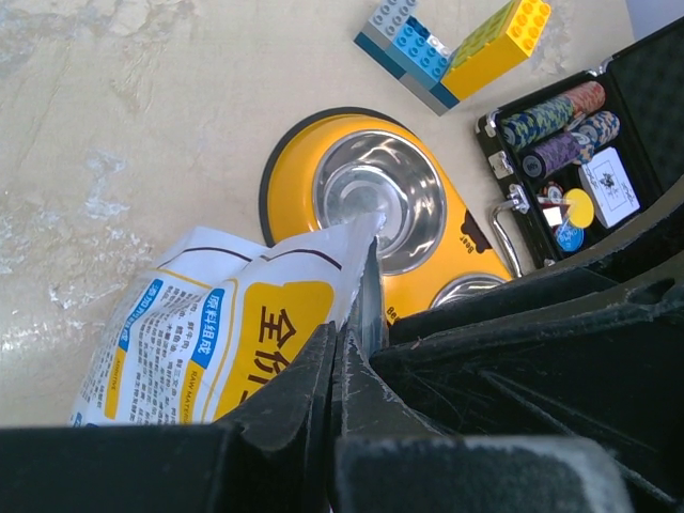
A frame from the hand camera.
1. Has pixel (78, 203) got more than 10 inches of space between it and the camera? Write 1 for yes and 0 for no.
1
2. From where the camera is, is pixel (662, 42) the more distant one compared to pixel (51, 106)? Write 1 for yes and 0 for no.
1
3. Which is more close to camera, pixel (470, 67) or pixel (444, 336)?
pixel (444, 336)
